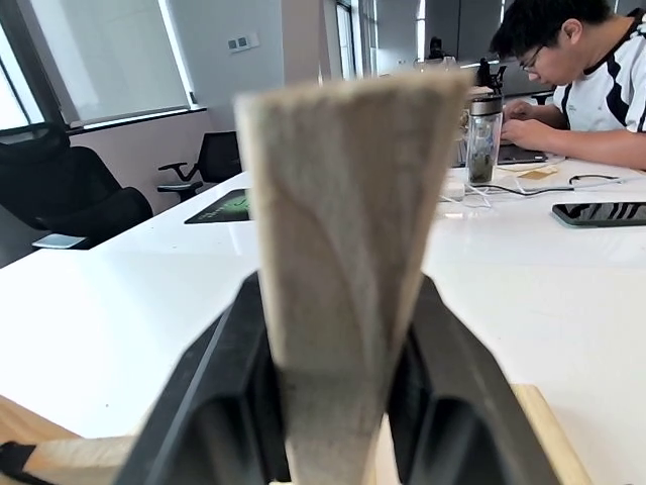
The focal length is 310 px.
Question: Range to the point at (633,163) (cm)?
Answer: The depth is 61 centimetres.

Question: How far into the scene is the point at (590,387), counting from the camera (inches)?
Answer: It's roughly 9 inches from the lens.

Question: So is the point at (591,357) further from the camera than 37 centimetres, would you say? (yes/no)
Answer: no

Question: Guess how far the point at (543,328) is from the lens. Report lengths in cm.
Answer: Roughly 29 centimetres from the viewpoint.

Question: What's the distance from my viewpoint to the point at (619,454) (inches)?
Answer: The depth is 7 inches.

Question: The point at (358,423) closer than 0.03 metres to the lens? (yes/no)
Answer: no

